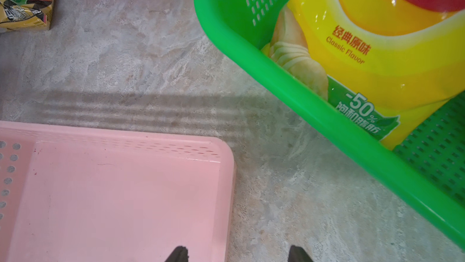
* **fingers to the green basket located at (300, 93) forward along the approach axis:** 66 millimeters.
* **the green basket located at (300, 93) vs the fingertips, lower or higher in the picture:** Higher.
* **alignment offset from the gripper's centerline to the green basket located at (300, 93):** 39 millimeters to the right and 56 millimeters up.
